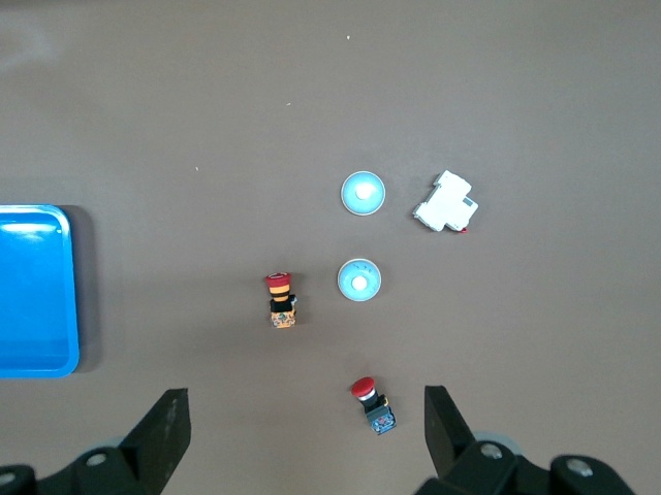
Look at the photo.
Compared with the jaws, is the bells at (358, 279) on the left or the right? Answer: right
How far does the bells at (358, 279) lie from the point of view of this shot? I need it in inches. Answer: about 22.5 inches
